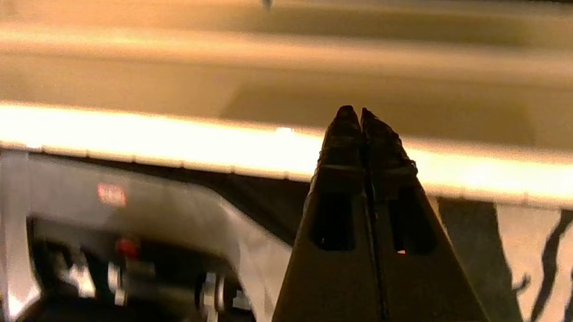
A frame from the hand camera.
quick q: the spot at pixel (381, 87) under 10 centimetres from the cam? No.
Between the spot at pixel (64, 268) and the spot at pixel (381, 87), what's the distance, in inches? Somewhere around 21.1 inches.
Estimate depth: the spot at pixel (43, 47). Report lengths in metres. Depth: 0.228 metres.
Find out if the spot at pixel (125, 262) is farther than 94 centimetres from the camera No.
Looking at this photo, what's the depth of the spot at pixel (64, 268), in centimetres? Somewhere near 56.3 centimetres.
